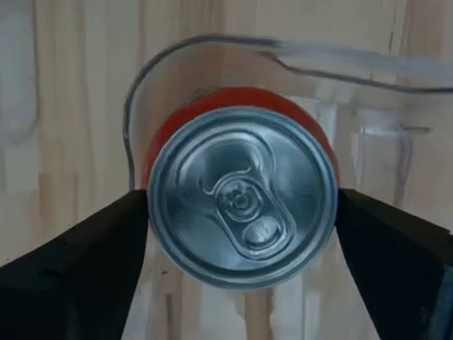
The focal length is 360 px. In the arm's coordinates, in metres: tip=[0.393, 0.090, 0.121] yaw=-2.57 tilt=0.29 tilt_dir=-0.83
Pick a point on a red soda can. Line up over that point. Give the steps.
Red soda can: at (243, 196)
Going straight down, the gripper lands at: (238, 207)
Offset right in the picture: about 0.002 m
Offset up in the picture: about 0.005 m
Picture right, in the arm's axes = (cos(yaw), sin(yaw)) = (cos(-2.57), sin(-2.57)) = (-0.841, -0.541)
Picture up, in the arm's axes = (-sin(yaw), cos(yaw)) = (0.541, -0.841)
Move = offset right * picture right + offset up * picture up = 0.002 * (-0.841, -0.541) + 0.005 * (0.541, -0.841) = (0.001, -0.005) m
Target = tip + move = (0.393, 0.090) + (0.001, -0.005) = (0.394, 0.085) m
Distance to move = sqrt(0.001^2 + (-0.005)^2) = 0.005 m
Lined up to begin with (within 0.02 m)? 0.005 < 0.02, so yes
